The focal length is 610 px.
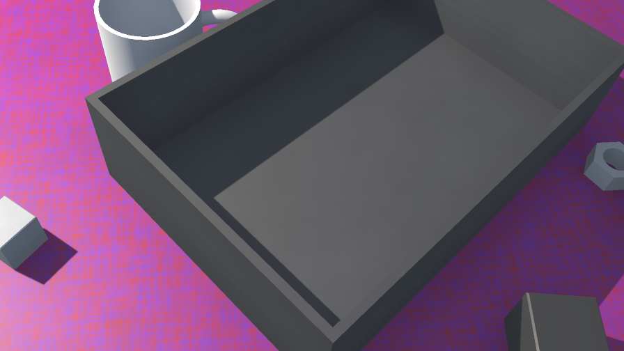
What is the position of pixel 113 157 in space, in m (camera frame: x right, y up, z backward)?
(-0.128, 0.012, -0.391)

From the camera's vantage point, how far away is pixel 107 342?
356mm

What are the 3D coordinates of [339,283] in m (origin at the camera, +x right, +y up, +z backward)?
(0.017, -0.069, -0.386)

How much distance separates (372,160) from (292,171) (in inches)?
2.36

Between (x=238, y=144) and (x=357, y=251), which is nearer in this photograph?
(x=357, y=251)

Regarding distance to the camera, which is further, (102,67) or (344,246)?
(102,67)

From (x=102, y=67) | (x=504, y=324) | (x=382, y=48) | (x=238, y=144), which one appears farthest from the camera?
(x=382, y=48)

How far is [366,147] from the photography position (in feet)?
1.49

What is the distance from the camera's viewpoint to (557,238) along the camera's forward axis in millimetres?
423

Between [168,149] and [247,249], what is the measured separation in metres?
0.16

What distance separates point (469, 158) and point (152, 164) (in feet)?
0.78

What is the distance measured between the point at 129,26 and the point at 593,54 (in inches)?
13.53

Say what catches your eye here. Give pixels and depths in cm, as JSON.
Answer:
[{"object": "nut", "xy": [602, 170], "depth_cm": 44.2}]

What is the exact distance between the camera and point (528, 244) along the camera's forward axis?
16.46 inches

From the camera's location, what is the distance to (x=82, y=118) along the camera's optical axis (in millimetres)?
452

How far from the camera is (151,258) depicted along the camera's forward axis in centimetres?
39.0

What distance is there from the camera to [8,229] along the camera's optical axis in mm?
363

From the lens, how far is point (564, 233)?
42.5 centimetres
